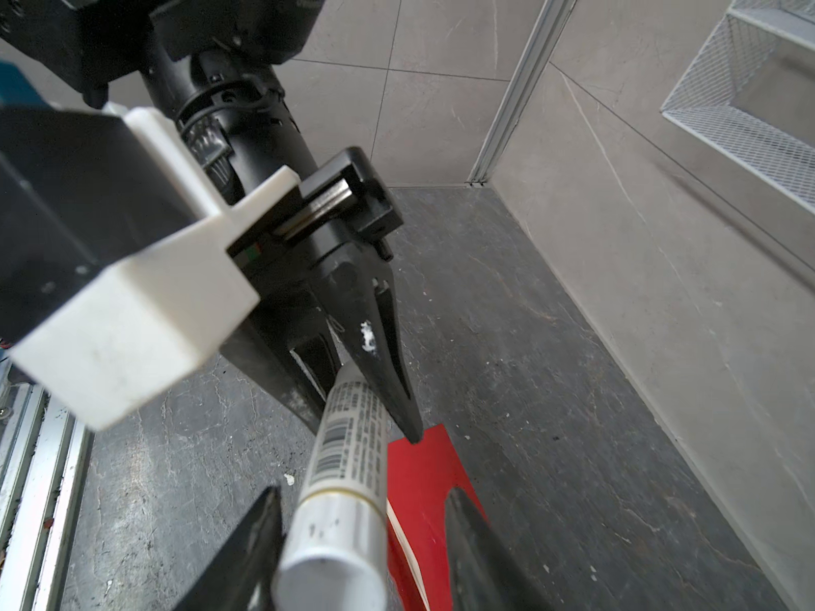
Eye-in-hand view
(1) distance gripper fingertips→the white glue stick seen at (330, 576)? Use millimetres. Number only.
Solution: 23
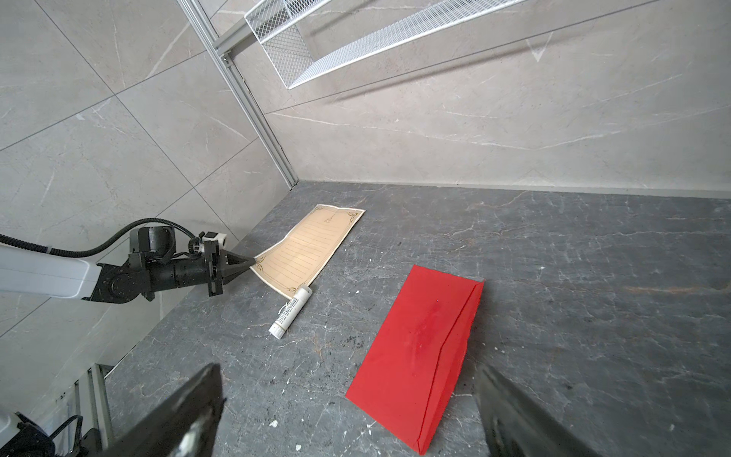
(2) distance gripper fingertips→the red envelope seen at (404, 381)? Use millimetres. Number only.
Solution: 276
